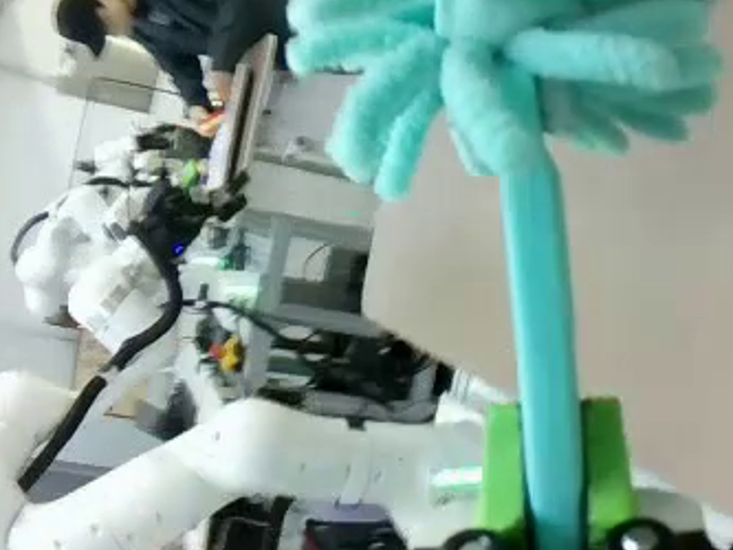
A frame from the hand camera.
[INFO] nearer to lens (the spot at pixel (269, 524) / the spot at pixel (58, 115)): the spot at pixel (269, 524)
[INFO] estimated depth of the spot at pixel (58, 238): 82.4 inches
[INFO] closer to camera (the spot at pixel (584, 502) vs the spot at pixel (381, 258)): the spot at pixel (584, 502)
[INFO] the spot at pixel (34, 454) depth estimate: 38.2 inches
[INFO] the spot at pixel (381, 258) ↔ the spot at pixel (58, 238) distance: 50.4 inches
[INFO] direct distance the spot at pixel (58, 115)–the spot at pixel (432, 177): 217.8 inches
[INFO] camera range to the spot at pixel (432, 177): 40.4 inches
